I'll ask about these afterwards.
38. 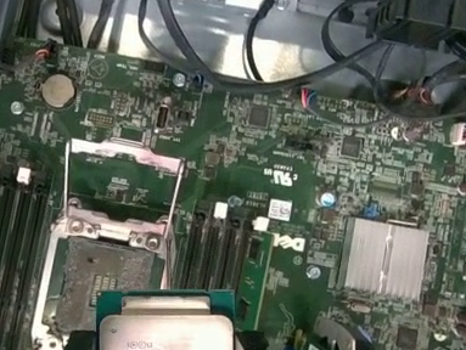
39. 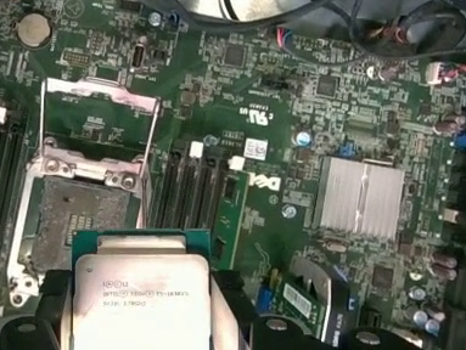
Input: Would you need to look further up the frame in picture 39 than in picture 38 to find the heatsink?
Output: yes
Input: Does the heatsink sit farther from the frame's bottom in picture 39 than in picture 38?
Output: yes
